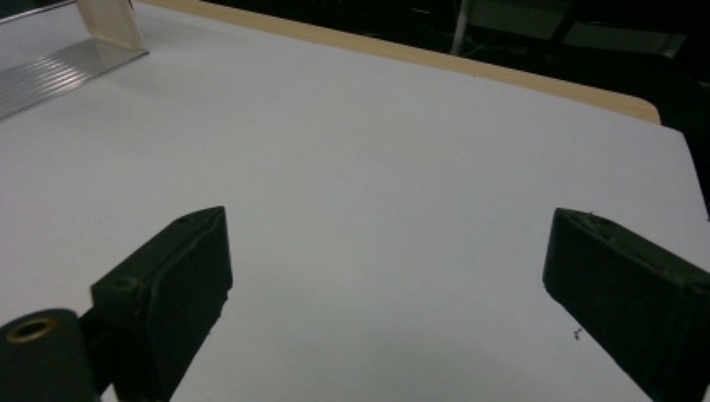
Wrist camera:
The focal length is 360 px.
[INFO] the point at (407, 359) to the case at (109, 20) dist: 0.485 meters
[INFO] the point at (513, 54) to the tray at (59, 66) dist: 1.979 meters
[INFO] the point at (67, 118) to the point at (81, 231) dist: 0.155 meters
